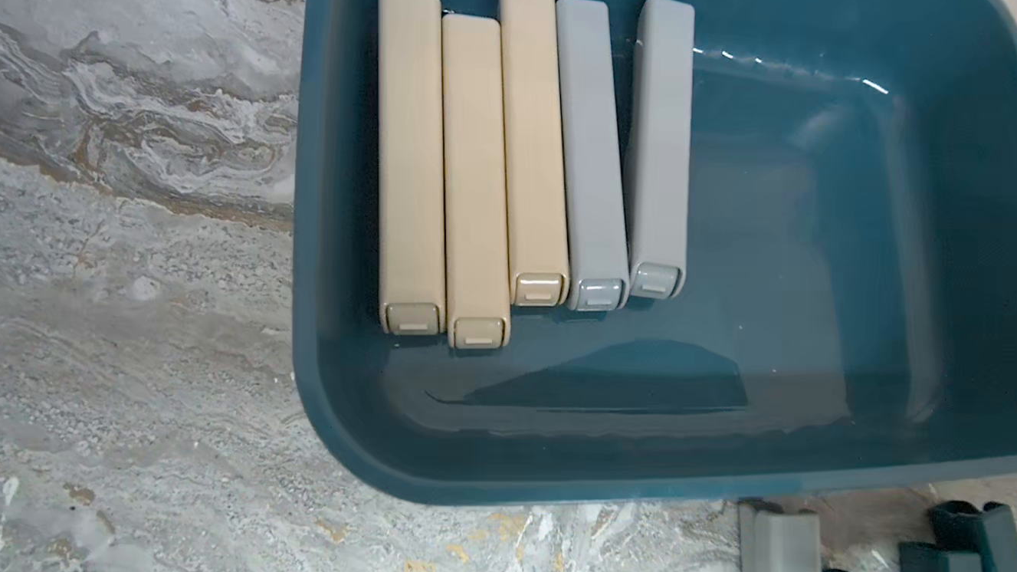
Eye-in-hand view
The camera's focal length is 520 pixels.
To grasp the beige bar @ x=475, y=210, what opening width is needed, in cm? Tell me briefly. 2.5 cm wide.
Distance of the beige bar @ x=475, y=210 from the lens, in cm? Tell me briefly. 22.2 cm from the camera.
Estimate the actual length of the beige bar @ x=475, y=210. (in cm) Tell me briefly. Around 14.1 cm long.
